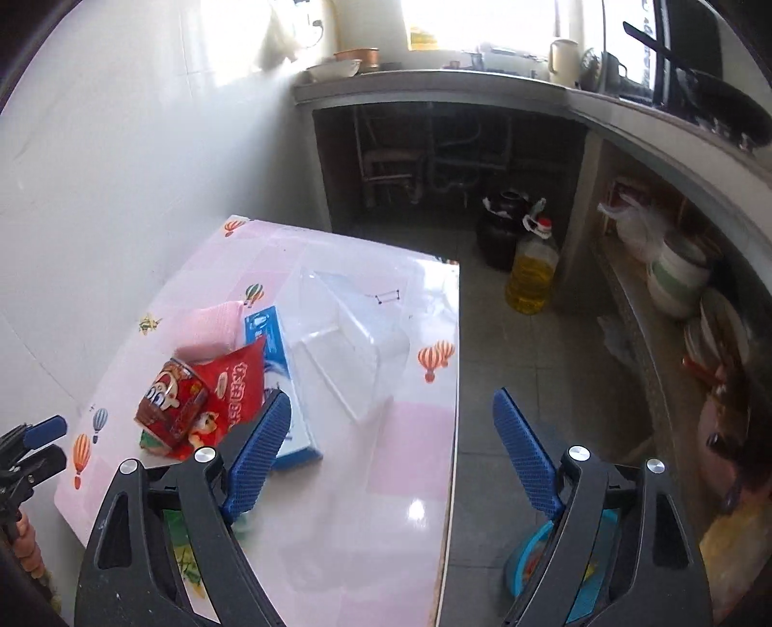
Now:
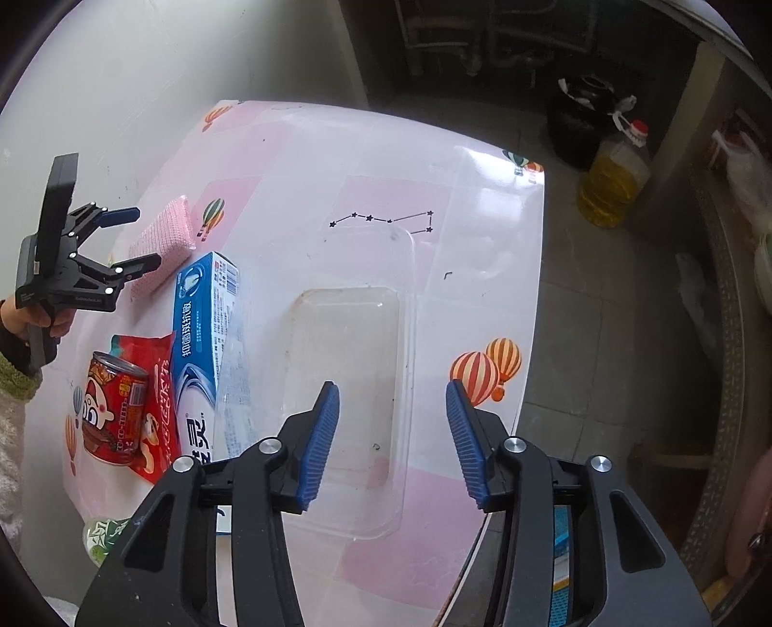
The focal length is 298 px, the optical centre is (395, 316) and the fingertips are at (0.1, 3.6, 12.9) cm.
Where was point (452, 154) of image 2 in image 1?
[405, 260]
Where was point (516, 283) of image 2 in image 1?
[446, 317]
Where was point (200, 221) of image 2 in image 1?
[244, 296]
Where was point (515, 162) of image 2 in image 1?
[442, 261]
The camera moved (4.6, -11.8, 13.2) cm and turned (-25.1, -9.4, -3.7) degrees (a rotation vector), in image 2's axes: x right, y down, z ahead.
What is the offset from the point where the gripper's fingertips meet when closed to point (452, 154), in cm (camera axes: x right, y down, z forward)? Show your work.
Match in image 1: (405, 260)
Lens distortion: too large to triangulate
Depth by eye ≈ 21.5 cm
Right of the camera ≈ 4.7 cm
Down from the camera ≈ -13.3 cm
Offset = (right, down, depth) - fingertips = (4.7, -13.3, 21.5) - (0.1, 3.6, 12.9) = (4.6, -16.9, 8.6) cm
Between the fingers? no
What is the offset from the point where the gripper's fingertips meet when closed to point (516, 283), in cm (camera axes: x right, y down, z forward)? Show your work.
Match in image 1: (446, 317)
Lens distortion: small
Corrected for the turn = (446, 317) rotated by (25.1, 9.4, 3.7) degrees = (512, 180)
Shift in y = 180 - 283 = -103 px
Pixels from centre = 180 - 316 = -136 px
Depth = (focal length * move down - pixels from centre * move ahead) / shift = (298 * (-11.8) - (-136) * 13.2) / (-103) = (-3516.4 - (-1795.2)) / (-103) = -1721.2 / (-103) = 16.7 cm
Right of the camera ≈ 7.3 cm
Down from the camera ≈ -2.0 cm
Offset = (right, down, depth) - fingertips = (7.3, -2.0, 16.7) - (0.1, 3.6, 12.9) = (7.2, -5.6, 3.8) cm
Between the fingers? no
